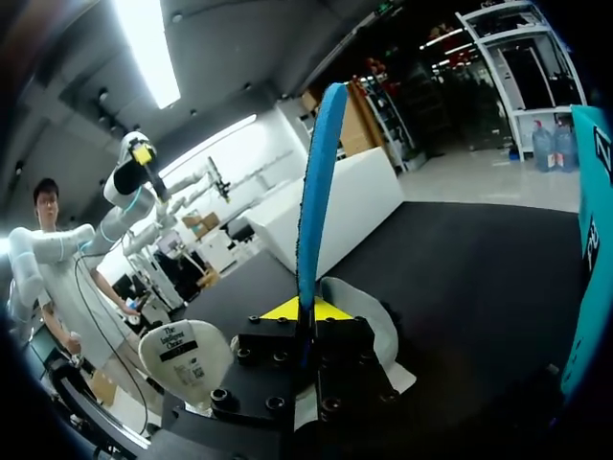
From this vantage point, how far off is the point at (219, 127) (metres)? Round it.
4.1 m.
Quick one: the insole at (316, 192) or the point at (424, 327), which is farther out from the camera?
The point at (424, 327).
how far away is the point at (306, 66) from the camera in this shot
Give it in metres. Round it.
3.4 m.
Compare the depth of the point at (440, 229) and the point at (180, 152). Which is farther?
The point at (180, 152).
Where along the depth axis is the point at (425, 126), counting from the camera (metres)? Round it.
3.2 m.
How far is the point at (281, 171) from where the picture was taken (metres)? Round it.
4.6 m.
